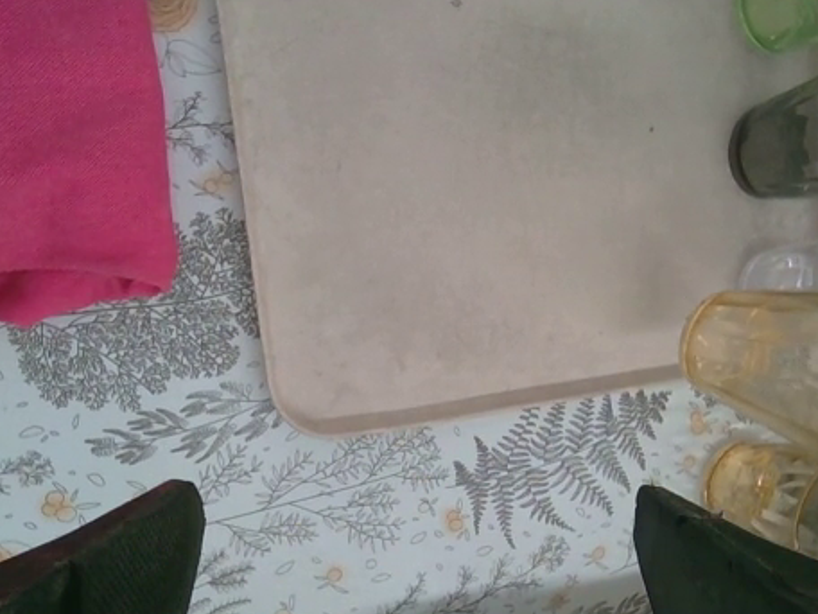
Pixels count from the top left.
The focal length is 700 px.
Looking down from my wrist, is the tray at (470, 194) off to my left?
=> No
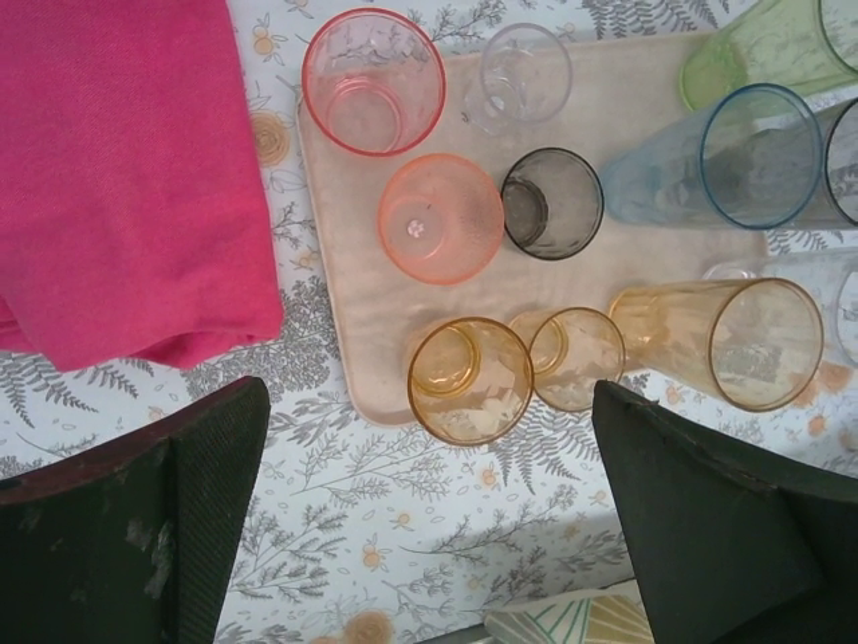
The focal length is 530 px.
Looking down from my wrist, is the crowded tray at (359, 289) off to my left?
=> Yes
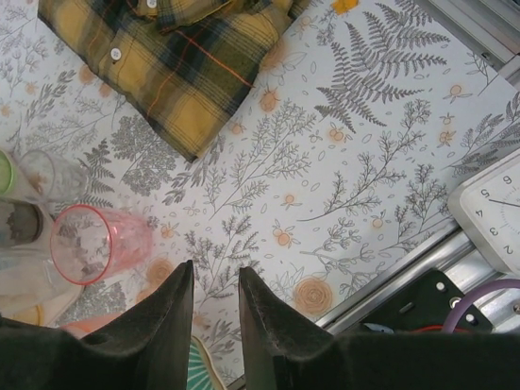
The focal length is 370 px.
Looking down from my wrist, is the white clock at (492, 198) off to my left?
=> No
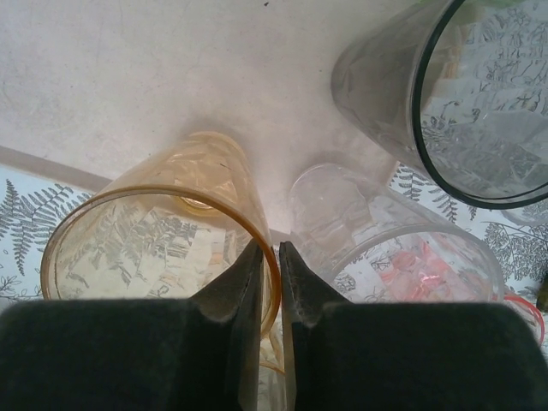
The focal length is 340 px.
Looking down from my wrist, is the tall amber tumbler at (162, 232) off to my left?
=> Yes
